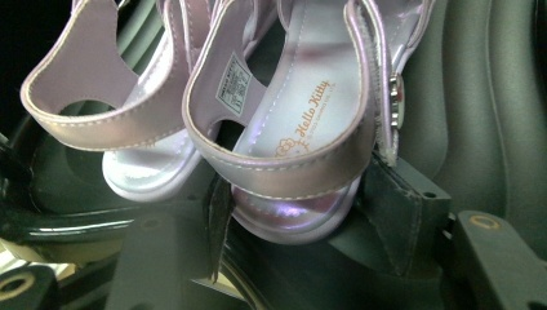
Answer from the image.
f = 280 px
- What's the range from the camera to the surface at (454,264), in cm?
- Around 6.5cm
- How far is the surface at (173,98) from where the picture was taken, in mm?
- Around 80mm
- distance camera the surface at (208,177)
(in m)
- Around 0.079m
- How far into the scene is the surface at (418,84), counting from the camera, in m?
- Around 0.129m
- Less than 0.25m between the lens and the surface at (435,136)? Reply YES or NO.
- YES
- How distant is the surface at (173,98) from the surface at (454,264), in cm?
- Around 8.4cm
